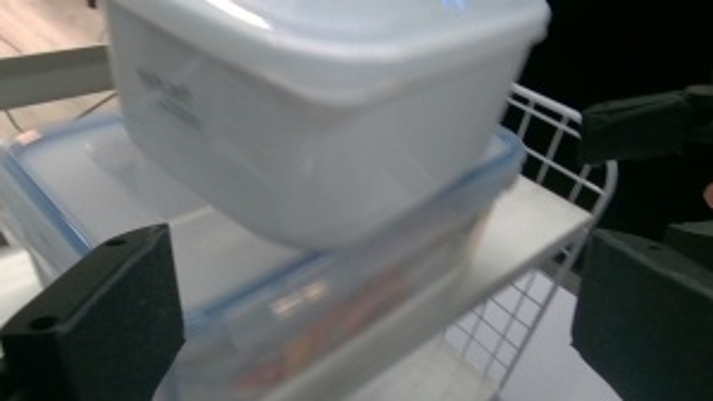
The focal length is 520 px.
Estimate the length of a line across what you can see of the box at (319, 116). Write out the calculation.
Real span ≈ 13.8 cm
Endpoints: (127, 116), (497, 116)
Span in pixels = 497 - 127 = 370 px
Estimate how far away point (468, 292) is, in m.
0.26
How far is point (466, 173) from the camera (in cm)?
20.7
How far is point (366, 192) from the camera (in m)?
0.16
